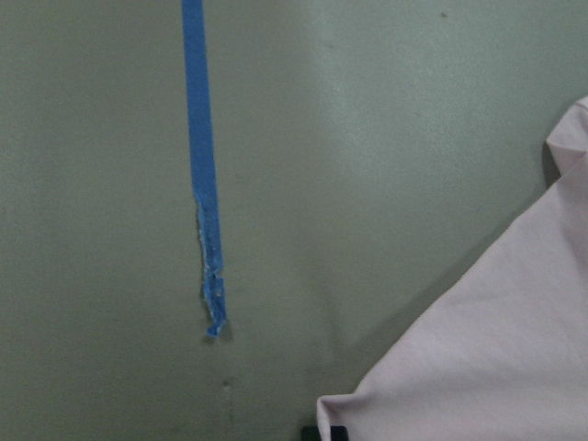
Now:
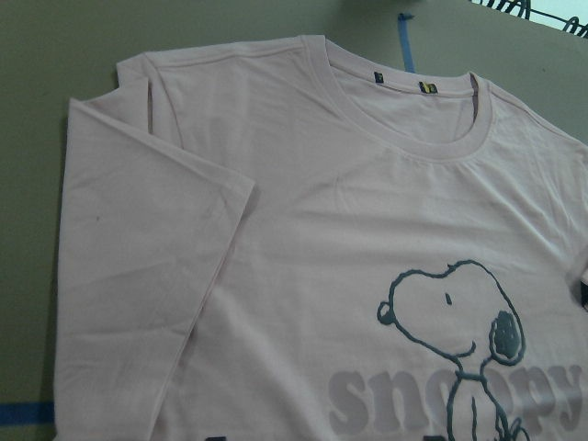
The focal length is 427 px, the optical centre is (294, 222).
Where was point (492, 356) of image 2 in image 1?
out of view
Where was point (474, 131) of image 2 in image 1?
out of view
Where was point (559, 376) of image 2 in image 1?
out of view
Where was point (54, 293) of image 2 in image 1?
out of view
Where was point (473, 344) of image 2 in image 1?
out of view
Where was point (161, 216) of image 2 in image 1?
out of view
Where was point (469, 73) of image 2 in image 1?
out of view
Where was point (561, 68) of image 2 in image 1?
out of view
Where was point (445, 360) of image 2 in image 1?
out of view
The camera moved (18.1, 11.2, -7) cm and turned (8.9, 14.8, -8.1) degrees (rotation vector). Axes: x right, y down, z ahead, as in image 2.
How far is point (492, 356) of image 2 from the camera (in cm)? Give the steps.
In image 1: out of view, so can't triangulate
Depth ≈ 30.2 cm
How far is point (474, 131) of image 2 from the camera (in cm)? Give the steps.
In image 1: out of view, so can't triangulate
Depth ≈ 39.1 cm
